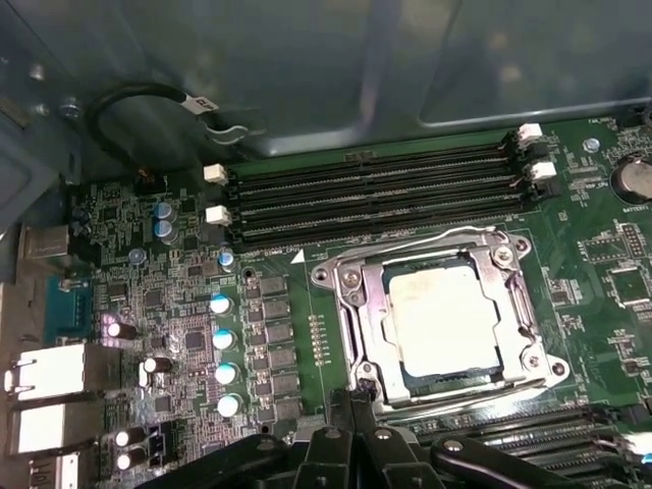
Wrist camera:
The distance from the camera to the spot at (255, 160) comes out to 20 centimetres.
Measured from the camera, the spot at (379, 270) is 18 centimetres away.
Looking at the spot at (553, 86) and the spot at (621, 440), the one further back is the spot at (553, 86).
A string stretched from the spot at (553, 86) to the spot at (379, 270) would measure 12 centimetres.
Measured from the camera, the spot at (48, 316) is 17 centimetres away.
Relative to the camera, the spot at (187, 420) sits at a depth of 17 centimetres.
